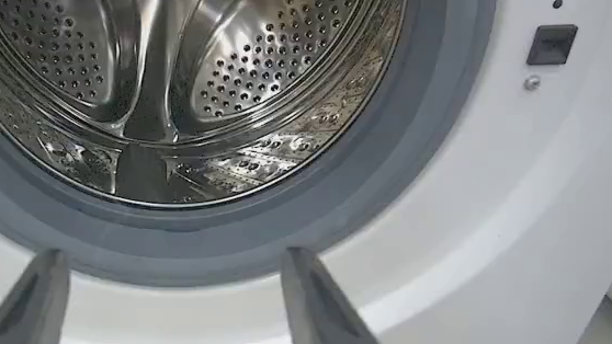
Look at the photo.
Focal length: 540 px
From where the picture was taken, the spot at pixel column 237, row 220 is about 42.3 cm away.
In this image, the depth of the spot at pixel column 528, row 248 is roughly 39.8 cm.
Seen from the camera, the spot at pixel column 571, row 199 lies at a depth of 38.1 cm.
